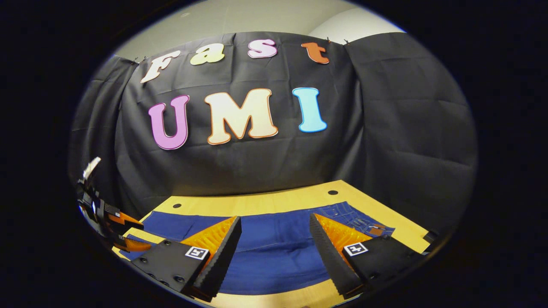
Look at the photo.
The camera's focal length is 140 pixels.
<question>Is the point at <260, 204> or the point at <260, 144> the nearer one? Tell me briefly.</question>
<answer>Looks like the point at <260, 204>.</answer>
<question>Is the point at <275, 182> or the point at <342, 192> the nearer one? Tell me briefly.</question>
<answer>Looks like the point at <342, 192>.</answer>
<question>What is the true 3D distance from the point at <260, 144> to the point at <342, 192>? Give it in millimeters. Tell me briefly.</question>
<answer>About 518 mm, straight-line.</answer>
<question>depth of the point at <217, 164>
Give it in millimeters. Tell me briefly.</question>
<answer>Depth: 717 mm.</answer>
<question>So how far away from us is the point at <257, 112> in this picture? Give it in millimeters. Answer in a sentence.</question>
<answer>Its depth is about 704 mm.</answer>
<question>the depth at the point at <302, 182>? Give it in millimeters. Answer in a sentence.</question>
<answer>The point at <302, 182> sits about 805 mm away.</answer>
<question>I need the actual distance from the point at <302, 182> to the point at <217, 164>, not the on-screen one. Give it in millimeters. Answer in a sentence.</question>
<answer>The distance is about 512 mm.</answer>
